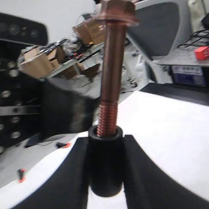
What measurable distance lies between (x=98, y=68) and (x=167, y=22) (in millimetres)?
2016

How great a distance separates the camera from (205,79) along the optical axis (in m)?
0.680

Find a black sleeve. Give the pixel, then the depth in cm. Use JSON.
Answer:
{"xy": [105, 167], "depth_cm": 10.7}

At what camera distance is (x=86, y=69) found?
3.168 metres

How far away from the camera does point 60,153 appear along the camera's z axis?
690mm

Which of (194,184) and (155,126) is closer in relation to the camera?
(194,184)

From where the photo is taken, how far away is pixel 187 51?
787 mm

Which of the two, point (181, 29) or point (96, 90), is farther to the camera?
point (96, 90)

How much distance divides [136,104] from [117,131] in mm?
656

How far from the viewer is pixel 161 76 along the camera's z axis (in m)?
1.377

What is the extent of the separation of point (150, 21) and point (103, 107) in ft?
3.909

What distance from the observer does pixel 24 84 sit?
0.600 feet

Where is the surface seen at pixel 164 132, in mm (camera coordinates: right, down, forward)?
(155, 72, 555)

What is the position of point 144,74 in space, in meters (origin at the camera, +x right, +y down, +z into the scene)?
(0.309, -0.232, 1.629)

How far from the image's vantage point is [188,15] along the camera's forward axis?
1026 mm

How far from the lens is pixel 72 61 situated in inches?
98.63

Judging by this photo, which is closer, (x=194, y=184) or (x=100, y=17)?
(x=100, y=17)

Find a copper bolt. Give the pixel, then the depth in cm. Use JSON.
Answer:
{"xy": [111, 70], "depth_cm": 9.7}
